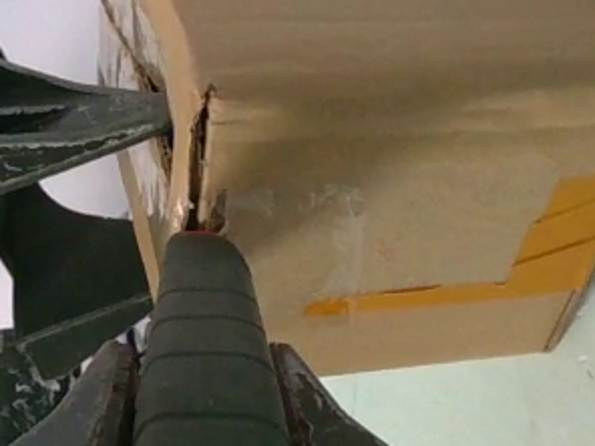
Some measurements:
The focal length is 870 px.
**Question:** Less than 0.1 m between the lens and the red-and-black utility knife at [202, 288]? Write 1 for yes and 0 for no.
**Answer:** 0

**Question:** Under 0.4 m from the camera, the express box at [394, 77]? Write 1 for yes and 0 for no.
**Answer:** 1

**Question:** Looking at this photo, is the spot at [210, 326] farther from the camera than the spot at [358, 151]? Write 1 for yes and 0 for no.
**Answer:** 0

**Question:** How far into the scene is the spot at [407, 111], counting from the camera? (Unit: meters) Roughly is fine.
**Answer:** That's 0.19 m.

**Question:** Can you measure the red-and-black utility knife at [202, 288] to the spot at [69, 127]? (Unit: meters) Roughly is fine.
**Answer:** That's roughly 0.13 m.

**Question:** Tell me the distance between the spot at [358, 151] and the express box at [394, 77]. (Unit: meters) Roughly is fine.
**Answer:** I'd say 0.02 m.

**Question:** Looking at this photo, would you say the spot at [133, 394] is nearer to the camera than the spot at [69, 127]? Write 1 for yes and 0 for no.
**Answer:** 1

